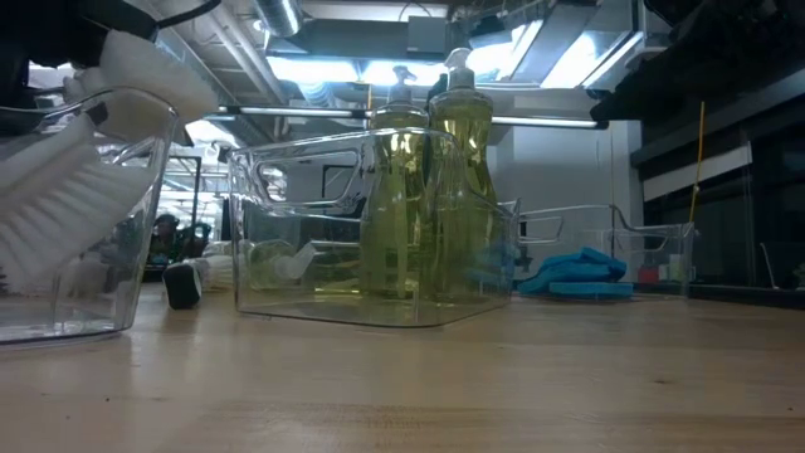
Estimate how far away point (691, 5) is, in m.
0.339
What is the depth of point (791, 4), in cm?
24.8
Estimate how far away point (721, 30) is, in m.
0.284
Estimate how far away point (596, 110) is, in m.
0.372
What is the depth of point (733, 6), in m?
0.313
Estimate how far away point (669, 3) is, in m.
0.353
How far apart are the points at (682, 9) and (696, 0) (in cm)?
1.6
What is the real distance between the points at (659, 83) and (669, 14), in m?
0.106
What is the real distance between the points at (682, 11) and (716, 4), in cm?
7.8
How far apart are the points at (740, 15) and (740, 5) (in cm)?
5.1
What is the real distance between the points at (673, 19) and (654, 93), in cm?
10.7
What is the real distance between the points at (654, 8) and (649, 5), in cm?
0.5
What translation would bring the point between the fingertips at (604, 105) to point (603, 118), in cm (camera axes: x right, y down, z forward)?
1.1, 0.5, 2.5
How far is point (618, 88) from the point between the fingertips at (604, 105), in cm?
3.0
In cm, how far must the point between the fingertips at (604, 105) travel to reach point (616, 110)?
3.5
